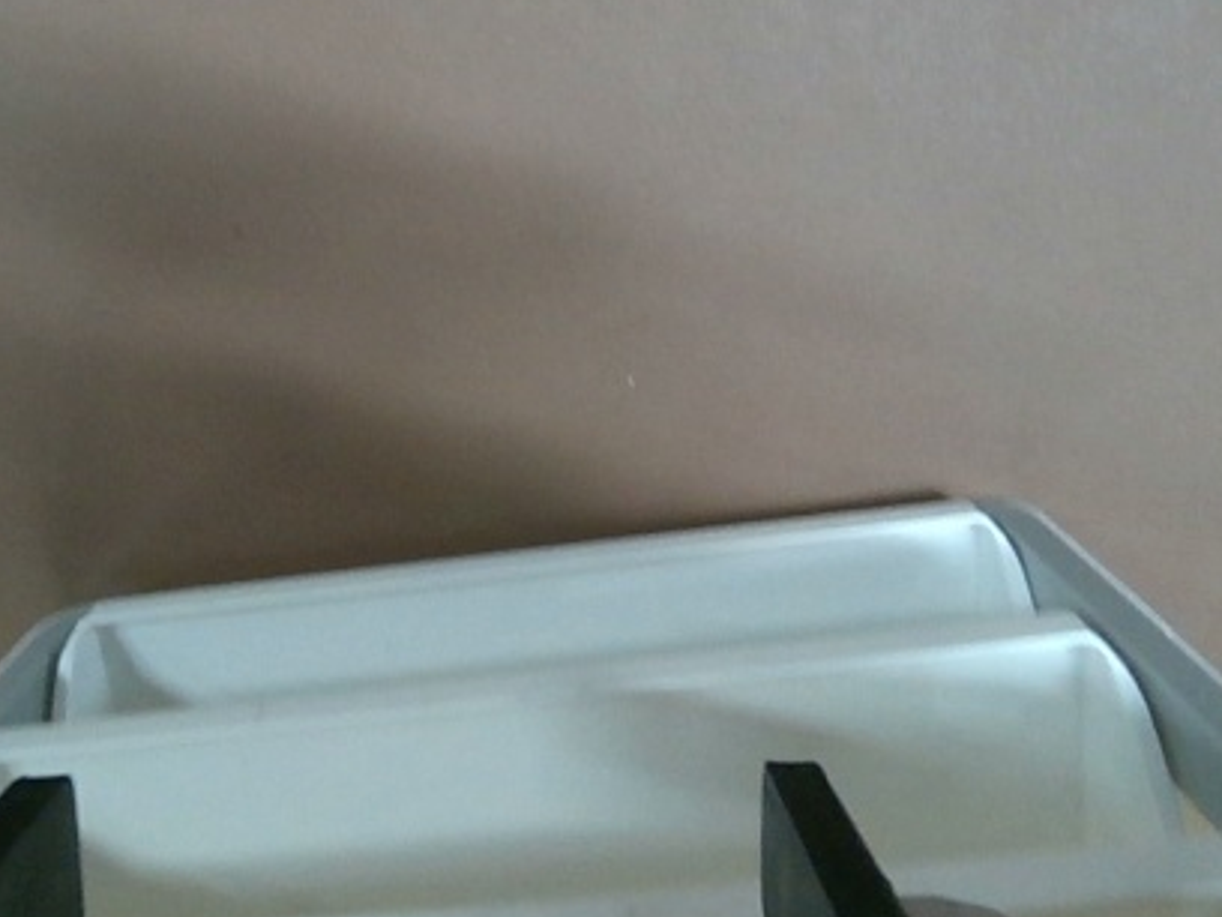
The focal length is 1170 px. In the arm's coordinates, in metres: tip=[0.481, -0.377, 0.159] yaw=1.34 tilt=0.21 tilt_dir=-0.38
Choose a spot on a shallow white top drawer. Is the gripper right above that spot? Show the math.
Shallow white top drawer: pixel (552, 744)
Where the gripper would land: (479, 407)
Gap right in the picture ≈ 0.019 m
Gap up in the picture ≈ -0.046 m
Picture right, in the arm's axes = (cos(yaw), sin(yaw)) = (cos(1.34), sin(1.34)) = (0.229, 0.973)
Picture up, in the arm's axes = (-sin(yaw), cos(yaw)) = (-0.973, 0.229)
Move = gap right × picture right + gap up × picture up = 0.019 × (0.229, 0.973) + (-0.046) × (-0.973, 0.229) = (0.049, 0.008) m
Target = tip + move = (0.481, -0.377) + (0.049, 0.008) = (0.530, -0.369) m
Distance to move = √(0.049² + 0.008²) = 0.050 m
Lined up (within 0.02 m)? 0.050 ≥ 0.02, so no
